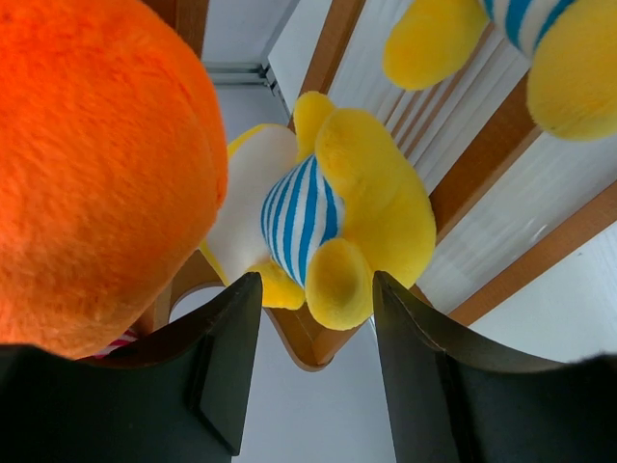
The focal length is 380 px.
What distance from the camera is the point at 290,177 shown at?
206 millimetres

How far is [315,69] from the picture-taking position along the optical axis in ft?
0.81

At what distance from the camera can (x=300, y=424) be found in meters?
0.50

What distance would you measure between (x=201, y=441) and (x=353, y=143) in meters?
0.12

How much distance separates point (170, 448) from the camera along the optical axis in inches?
2.62

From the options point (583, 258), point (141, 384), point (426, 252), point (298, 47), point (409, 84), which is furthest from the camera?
point (298, 47)

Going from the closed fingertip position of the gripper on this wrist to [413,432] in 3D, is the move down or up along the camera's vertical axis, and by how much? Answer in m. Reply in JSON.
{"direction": "down", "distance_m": 0.026}

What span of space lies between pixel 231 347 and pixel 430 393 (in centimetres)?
5.2

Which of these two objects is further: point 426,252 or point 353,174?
point 426,252

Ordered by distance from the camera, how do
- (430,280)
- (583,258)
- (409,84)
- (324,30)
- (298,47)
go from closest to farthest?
(409,84)
(324,30)
(583,258)
(430,280)
(298,47)

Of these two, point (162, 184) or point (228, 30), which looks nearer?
point (162, 184)

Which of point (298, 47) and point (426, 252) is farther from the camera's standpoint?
point (298, 47)

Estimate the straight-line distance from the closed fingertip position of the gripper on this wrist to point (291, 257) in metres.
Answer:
0.04

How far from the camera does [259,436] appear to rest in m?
0.47

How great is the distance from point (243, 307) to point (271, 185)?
125 millimetres

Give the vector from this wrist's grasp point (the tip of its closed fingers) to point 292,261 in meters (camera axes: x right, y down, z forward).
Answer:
(-0.012, -0.004, 0.043)

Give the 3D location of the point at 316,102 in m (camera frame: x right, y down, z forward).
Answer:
(0.002, -0.075, 0.218)

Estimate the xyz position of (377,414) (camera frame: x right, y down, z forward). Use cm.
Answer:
(9.5, 26.9, 55.3)

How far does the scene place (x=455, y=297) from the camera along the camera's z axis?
0.39m

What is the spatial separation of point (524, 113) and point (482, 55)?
19.3 cm

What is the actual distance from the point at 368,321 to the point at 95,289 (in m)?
0.52

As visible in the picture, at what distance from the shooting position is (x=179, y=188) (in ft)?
0.22

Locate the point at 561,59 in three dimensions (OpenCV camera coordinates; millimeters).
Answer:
(54, -38, 81)

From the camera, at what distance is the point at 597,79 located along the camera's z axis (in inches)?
2.97

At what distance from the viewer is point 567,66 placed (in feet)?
0.26

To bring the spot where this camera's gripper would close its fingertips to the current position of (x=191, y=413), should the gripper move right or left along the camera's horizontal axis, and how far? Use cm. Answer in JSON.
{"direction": "left", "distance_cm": 2.4}

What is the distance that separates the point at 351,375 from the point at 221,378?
0.50 m
